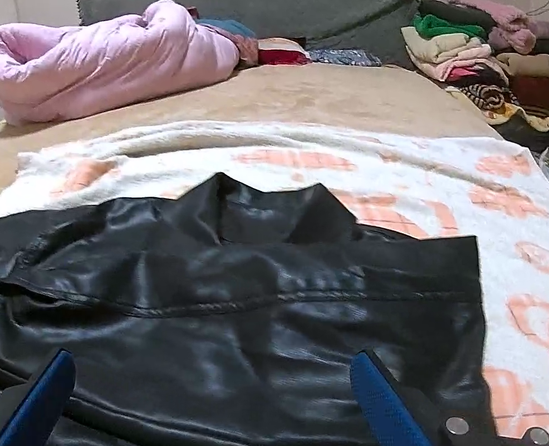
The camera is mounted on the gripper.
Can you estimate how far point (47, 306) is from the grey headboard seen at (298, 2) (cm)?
195.2

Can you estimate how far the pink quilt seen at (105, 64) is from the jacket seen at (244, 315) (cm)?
93.1

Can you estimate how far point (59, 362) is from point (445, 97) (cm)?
128.8

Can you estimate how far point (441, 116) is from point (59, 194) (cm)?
90.1

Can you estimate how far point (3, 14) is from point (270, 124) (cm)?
267.0

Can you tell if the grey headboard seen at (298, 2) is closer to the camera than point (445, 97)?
No.

